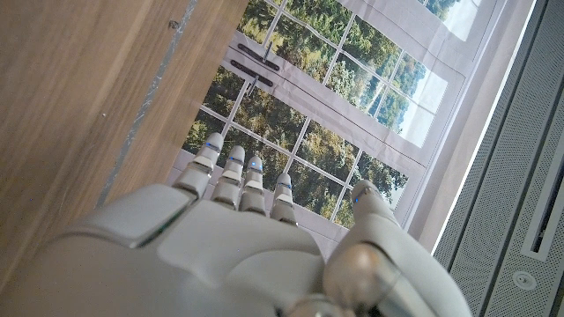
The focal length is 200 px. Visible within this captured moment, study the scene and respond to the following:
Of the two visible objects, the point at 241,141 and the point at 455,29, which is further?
the point at 455,29

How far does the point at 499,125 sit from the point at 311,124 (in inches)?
54.74

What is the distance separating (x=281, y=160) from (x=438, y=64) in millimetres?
613

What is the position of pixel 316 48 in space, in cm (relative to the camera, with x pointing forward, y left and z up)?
(57.4, -9.2, 31.6)

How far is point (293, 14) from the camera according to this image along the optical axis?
1.832 ft

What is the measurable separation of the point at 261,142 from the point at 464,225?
1.39 m

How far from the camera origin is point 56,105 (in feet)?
0.49

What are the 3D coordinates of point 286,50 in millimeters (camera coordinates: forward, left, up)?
(556, -4, 301)

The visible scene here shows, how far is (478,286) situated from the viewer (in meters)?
1.05

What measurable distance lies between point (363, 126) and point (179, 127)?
51.6 centimetres

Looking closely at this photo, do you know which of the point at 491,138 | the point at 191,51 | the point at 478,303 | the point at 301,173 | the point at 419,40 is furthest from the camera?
the point at 491,138

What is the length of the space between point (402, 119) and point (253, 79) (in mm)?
491

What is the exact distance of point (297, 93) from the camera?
22.28 inches

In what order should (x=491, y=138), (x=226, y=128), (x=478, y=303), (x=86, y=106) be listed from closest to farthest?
(x=86, y=106), (x=226, y=128), (x=478, y=303), (x=491, y=138)

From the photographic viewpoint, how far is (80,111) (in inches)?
6.78

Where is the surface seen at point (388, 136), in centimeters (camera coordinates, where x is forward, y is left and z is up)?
(63.9, -33.5, 8.6)

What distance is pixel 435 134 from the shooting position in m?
0.67

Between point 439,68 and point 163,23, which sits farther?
point 439,68

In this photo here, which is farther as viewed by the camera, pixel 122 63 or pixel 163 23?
pixel 163 23

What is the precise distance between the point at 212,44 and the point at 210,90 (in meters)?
0.13

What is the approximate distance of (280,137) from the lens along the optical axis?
1.849 ft

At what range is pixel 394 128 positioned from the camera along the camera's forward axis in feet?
2.10

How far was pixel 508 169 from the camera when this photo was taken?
3.644 feet
